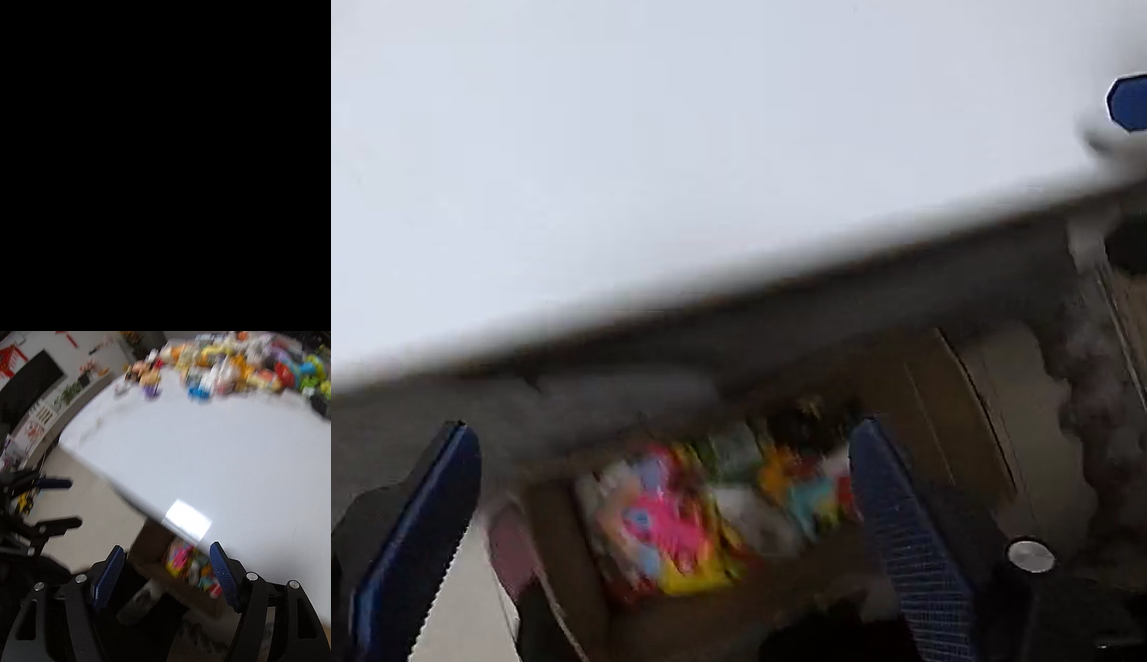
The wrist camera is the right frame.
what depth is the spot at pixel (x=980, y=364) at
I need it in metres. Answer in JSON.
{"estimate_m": 0.962}
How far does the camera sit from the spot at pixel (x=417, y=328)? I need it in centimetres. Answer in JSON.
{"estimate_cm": 15.0}
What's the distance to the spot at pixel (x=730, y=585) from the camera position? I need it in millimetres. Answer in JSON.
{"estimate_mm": 712}
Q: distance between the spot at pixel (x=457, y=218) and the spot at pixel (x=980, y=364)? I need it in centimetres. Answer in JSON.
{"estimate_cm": 92.7}
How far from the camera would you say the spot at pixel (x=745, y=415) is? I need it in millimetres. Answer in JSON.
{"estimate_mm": 789}
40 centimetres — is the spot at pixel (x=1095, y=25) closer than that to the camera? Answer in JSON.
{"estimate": true}
